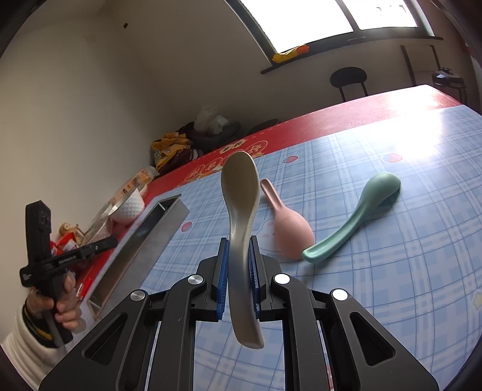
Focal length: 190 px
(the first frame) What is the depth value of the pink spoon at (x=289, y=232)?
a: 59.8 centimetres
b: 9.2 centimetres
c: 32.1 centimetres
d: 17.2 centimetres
d
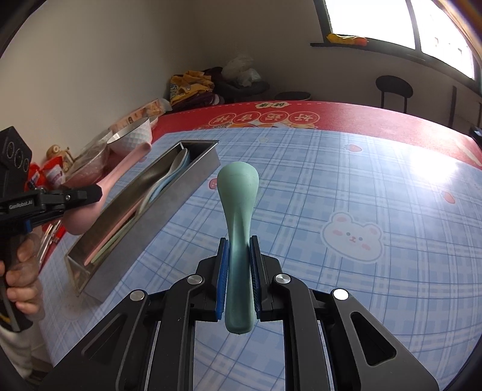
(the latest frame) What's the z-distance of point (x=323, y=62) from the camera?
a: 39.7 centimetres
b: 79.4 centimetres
b
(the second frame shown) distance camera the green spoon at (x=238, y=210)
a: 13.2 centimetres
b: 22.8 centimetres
a
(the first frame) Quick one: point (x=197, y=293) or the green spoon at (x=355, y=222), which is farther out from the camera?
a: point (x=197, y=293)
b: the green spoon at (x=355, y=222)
b
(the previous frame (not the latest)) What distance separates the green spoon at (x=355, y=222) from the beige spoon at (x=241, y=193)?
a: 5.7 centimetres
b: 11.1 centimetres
b
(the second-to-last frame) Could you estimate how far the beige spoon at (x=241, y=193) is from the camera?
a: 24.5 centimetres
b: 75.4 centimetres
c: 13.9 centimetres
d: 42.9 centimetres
c
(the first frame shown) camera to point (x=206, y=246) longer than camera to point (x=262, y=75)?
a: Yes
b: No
b
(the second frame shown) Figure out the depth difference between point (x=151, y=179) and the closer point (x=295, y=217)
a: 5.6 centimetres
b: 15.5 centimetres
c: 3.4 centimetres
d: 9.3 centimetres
d
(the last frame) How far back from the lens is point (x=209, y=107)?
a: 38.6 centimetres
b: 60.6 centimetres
b
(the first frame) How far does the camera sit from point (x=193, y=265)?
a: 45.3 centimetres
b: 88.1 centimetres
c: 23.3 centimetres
c
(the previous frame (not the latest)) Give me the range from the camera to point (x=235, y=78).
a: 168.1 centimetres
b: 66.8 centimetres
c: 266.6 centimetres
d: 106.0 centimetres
d
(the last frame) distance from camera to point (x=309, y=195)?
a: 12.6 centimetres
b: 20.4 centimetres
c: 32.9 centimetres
b
